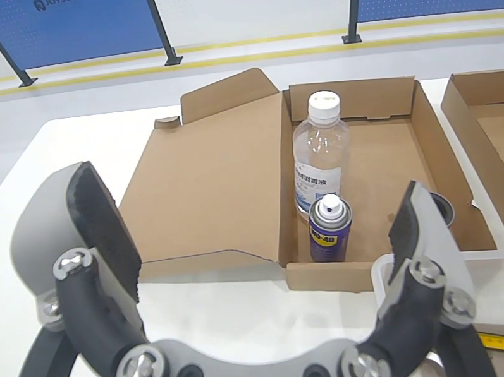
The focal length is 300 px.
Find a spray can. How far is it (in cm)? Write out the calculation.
Pixel: (331, 214)
Endpoints: (309, 227), (350, 227)
Size in the image = 350 - 309 = 41 px
Physical size: about 4.0 cm
Depth = focal length * physical size / size in the image = 300 * 4.0 / 41 = 29.3 cm
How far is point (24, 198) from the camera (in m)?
0.533
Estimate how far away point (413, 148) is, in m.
0.466
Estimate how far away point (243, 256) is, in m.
0.298
